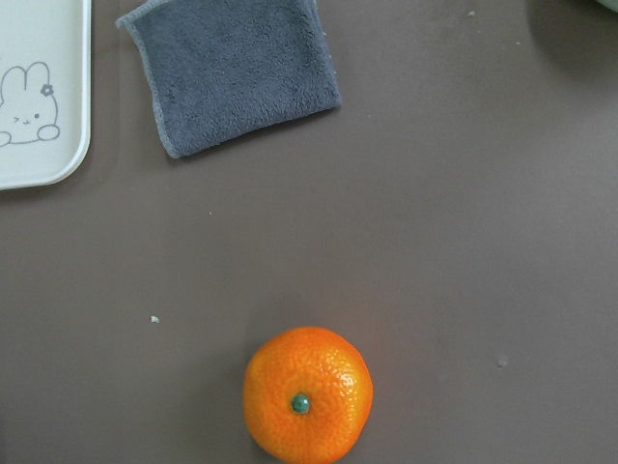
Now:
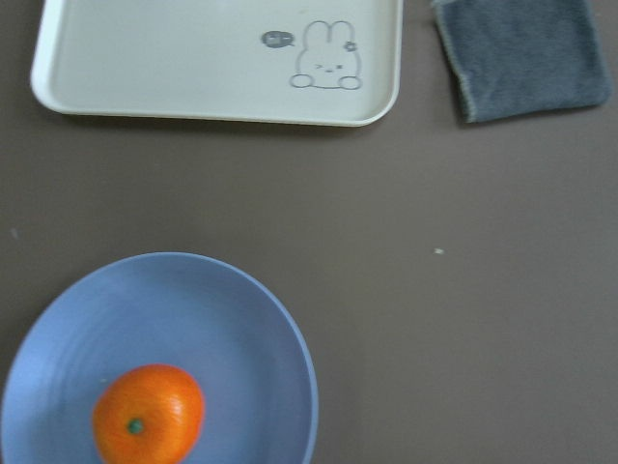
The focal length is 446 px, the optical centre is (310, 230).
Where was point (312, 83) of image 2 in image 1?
[10, 140]
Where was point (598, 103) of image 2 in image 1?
[326, 108]
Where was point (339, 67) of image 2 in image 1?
[37, 116]
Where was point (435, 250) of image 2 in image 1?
[150, 319]
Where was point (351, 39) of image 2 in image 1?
[48, 81]
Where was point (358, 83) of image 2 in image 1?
[57, 132]
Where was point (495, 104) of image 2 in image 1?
[194, 133]
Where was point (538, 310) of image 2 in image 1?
hidden
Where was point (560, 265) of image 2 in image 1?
[292, 319]
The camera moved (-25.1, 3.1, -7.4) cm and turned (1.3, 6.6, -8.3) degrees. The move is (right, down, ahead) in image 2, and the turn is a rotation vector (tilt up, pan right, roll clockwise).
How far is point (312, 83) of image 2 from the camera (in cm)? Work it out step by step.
Same point in image 1: (10, 140)
Lens distortion: small
Corrected for the turn = (10, 140) rotated by (-1.3, -6.6, 8.3) degrees = (-52, 93)
Shift in x = -52 − 312 = -364 px
Pixels from centre = -52 − 310 = -362 px
Depth = (focal length × move right − pixels from centre × move ahead) ÷ shift = (446 × (-25.1) − (-362) × (-7.4)) ÷ (-364) = (-11194.6 − 2678.8) ÷ (-364) = -13873.4 ÷ (-364) = 38.1 cm
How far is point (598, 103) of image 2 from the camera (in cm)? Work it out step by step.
Same point in image 1: (326, 108)
Lens distortion: small
Corrected for the turn = (326, 108) rotated by (-1.3, -6.6, 8.3) degrees = (291, 119)
Shift in x = 291 − 598 = -307 px
Pixels from centre = 291 − 310 = -19 px
Depth = (focal length × move right − pixels from centre × move ahead) ÷ shift = (446 × (-25.1) − (-19) × (-7.4)) ÷ (-307) = (-11194.6 − 140.6) ÷ (-307) = -11335.2 ÷ (-307) = 36.9 cm
